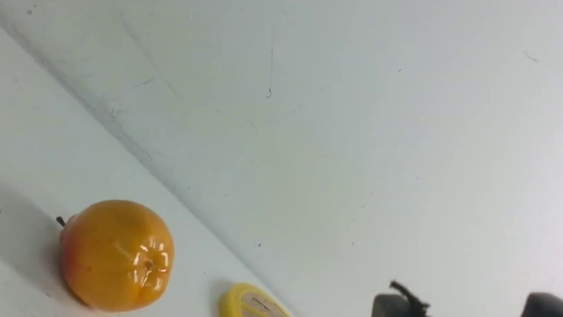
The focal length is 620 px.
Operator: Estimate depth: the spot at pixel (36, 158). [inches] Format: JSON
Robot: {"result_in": 21.1}
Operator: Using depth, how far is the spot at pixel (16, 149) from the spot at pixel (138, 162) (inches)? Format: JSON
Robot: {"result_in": 10.0}
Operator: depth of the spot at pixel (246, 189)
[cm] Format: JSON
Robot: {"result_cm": 78.9}
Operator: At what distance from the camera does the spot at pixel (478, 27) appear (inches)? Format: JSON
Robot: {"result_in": 28.5}
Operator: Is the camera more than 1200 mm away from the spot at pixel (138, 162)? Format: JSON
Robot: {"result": false}
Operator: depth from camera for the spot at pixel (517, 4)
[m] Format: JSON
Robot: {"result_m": 0.717}
